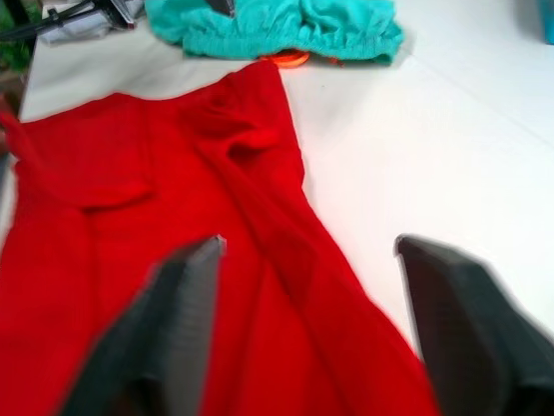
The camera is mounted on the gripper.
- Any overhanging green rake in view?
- no
- Say the depth of pixel column 291, row 211.
- The depth is 240 millimetres.
- Pixel column 213, row 127 — depth?
- The camera is 316 millimetres from pixel column 213, row 127.
